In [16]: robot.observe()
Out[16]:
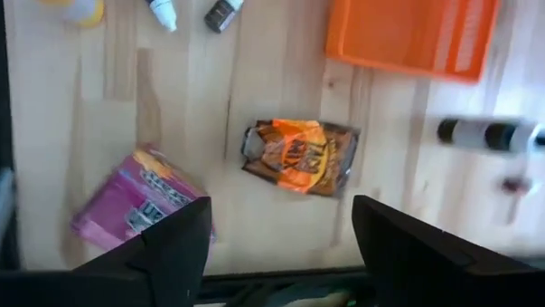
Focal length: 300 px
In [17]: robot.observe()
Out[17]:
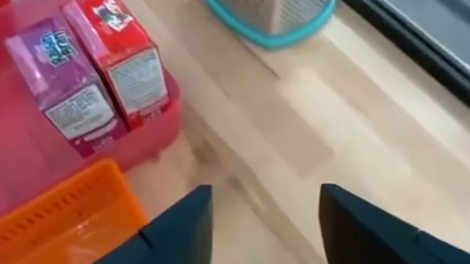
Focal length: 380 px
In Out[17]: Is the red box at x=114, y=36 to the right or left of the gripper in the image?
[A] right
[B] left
[B] left
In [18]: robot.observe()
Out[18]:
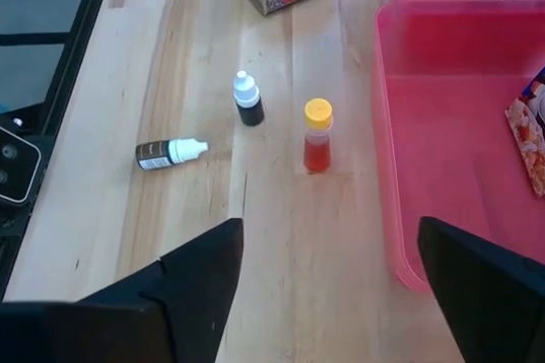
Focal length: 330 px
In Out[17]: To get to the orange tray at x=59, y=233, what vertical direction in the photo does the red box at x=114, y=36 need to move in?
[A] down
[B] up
[A] down
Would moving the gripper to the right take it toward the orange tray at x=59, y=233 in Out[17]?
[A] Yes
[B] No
[B] No
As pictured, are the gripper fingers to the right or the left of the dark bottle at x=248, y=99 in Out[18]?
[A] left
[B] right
[B] right
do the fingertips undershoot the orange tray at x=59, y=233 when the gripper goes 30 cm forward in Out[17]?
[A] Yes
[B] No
[B] No
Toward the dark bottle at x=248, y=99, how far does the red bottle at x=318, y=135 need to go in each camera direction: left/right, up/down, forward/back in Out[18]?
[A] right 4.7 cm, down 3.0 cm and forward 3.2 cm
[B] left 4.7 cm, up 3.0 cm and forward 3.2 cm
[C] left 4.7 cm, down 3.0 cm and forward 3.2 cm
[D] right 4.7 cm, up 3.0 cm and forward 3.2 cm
[B] left 4.7 cm, up 3.0 cm and forward 3.2 cm
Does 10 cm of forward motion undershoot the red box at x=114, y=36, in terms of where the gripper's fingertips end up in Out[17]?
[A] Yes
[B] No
[A] Yes
